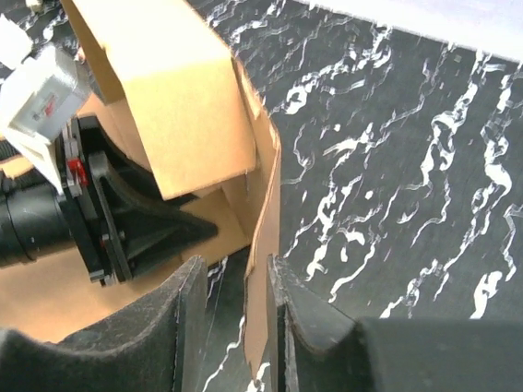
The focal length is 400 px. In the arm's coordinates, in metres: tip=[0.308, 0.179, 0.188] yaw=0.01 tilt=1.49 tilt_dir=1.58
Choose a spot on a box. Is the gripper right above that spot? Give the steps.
Box: pixel (182, 115)
Spot straight below the gripper: (267, 378)
Offset right in the picture ~ -0.024 m
Offset up in the picture ~ 0.076 m
Picture right, in the arm's axes = (cos(yaw), sin(yaw)) = (cos(0.01), sin(0.01)) = (1.000, 0.010)
Picture up, in the arm's axes = (-sin(yaw), cos(yaw)) = (-0.010, 1.000)
Move = offset right * picture right + offset up * picture up = -0.024 * (1.000, 0.010) + 0.076 * (-0.010, 1.000) = (-0.025, 0.076) m
Goal = tip + move = (0.308, 0.179) + (-0.025, 0.076) = (0.283, 0.255) m
Distance to move = sqrt((-0.025)**2 + 0.076**2) = 0.080 m
Lined up (within 0.02 m)? 0.080 >= 0.02, so no
